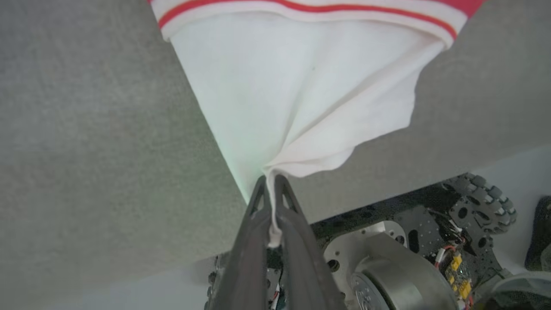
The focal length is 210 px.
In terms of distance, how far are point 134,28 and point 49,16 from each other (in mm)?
47

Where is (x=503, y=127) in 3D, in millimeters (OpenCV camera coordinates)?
(186, -17, 165)

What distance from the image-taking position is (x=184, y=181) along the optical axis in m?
0.136

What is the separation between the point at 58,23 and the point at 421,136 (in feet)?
0.786

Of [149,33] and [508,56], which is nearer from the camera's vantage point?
[149,33]

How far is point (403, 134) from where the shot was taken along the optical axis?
0.152 metres

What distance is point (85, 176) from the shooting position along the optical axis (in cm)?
12.6

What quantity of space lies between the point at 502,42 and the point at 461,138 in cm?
7.7

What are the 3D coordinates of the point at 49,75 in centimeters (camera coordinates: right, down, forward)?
(-12.8, -4.1, 11.3)

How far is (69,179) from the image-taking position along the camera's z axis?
4.94 inches

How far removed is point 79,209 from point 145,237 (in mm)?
44

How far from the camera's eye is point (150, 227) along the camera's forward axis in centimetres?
14.0

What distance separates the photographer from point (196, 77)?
118 millimetres

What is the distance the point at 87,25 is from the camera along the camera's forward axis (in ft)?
0.365

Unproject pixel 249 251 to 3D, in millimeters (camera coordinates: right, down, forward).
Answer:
(-7, 30, 61)

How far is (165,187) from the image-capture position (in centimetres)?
13.5

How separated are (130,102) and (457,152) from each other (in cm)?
23.3

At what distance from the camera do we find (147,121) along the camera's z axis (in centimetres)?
12.5

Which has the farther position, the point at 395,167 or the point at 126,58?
the point at 395,167

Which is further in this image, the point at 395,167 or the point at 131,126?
the point at 395,167

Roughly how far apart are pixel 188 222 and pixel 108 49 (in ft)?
0.377
